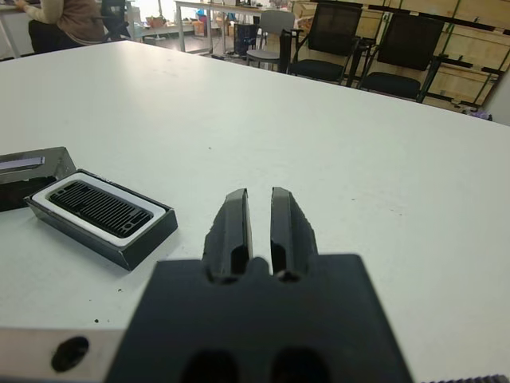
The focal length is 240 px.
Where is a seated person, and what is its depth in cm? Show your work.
Position in the image: (68, 16)
Endpoints: (28, 27), (100, 14)
Size in pixels = √((100 - 28)² + (27 - 14)²) = 73 px
Physical size ≈ 54.1 cm
Depth = focal length · physical size / size in pixels = 240 · 54.1 / 73 = 177.9 cm
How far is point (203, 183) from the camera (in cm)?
24.6
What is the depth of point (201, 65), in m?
0.607
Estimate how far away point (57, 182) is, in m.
0.198
